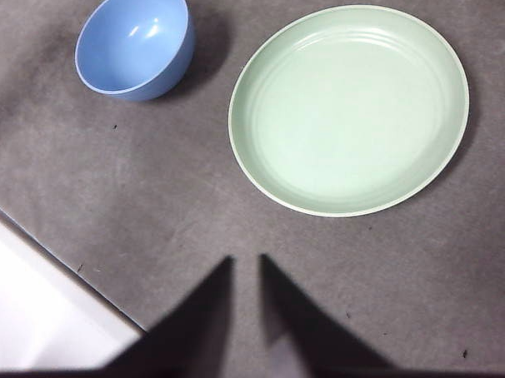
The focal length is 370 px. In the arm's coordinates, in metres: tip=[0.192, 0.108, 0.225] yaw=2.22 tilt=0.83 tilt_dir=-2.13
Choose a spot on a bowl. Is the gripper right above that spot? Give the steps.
Bowl: pixel (134, 41)
Spot straight below the gripper: (336, 306)
Gap right in the image: about -0.205 m
Gap up in the image: about 0.297 m
Image right, in the arm's axes = (cos(yaw), sin(yaw)) = (cos(2.22), sin(2.22)) = (-0.605, 0.797)
Image up, in the arm's axes = (-sin(yaw), cos(yaw)) = (-0.797, -0.605)
Move = gap right * image right + gap up * image up = -0.205 * (-0.605, 0.797) + 0.297 * (-0.797, -0.605) = (-0.113, -0.343) m
Goal = tip + move = (0.192, 0.108) + (-0.113, -0.343) = (0.079, -0.235) m
Distance to move = sqrt((-0.113)^2 + (-0.343)^2) = 0.361 m
Lined up (within 0.02 m)? 0.361 >= 0.02, so no
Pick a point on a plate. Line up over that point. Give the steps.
Plate: pixel (348, 110)
Spot straight below the gripper: (336, 306)
Gap right in the image: about 0.027 m
Gap up in the image: about 0.171 m
Image right, in the arm's axes = (cos(yaw), sin(yaw)) = (cos(2.22), sin(2.22)) = (-0.605, 0.797)
Image up, in the arm's axes = (-sin(yaw), cos(yaw)) = (-0.797, -0.605)
Move = gap right * image right + gap up * image up = 0.027 * (-0.605, 0.797) + 0.171 * (-0.797, -0.605) = (-0.153, -0.082) m
Goal = tip + move = (0.192, 0.108) + (-0.153, -0.082) = (0.039, 0.026) m
Distance to move = sqrt((-0.153)^2 + (-0.082)^2) = 0.174 m
Lined up to begin with (within 0.02 m)? 0.174 >= 0.02, so no
